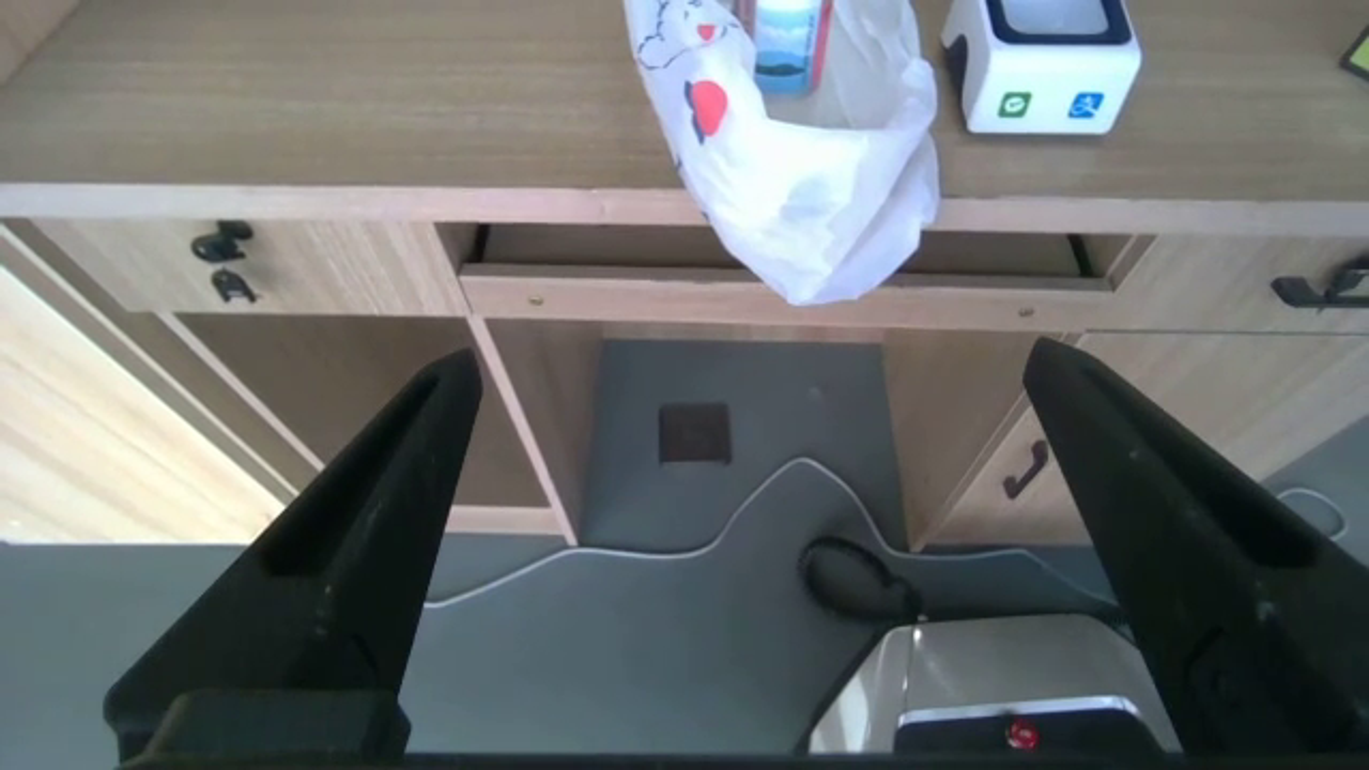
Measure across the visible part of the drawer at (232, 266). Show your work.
Actual span ≈ 28.5 cm
Edge pixels: (79, 264), (453, 270)
Span in the image = sqrt((453 - 79)^2 + (270 - 264)^2) = 374 px
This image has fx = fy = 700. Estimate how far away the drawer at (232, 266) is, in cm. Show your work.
Depth = focal length * actual span / span in the image = 700 * 28.5 / 374 = 53.3 cm
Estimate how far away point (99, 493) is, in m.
0.853
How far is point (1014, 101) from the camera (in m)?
0.437
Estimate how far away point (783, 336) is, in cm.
122.2
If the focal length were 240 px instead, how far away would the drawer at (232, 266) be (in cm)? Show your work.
Depth = focal length * actual span / span in the image = 240 * 28.5 / 374 = 18.3 cm
